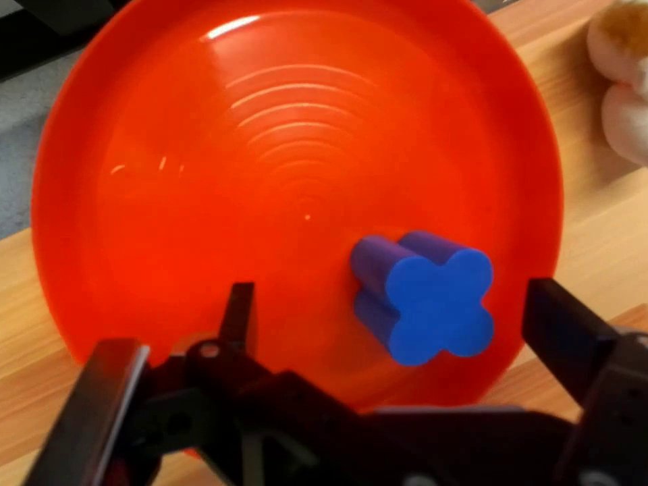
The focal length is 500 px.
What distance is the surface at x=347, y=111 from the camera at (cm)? Relative to the camera, the surface at x=347, y=111 sits at a depth of 18.6 cm.
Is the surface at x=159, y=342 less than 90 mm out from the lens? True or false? False
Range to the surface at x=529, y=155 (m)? The depth of the surface at x=529, y=155 is 0.182 m.
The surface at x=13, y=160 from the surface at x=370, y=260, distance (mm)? A straight line from the surface at x=13, y=160 to the surface at x=370, y=260 would be 737 mm long.
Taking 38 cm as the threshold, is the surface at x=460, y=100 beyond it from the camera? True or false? False
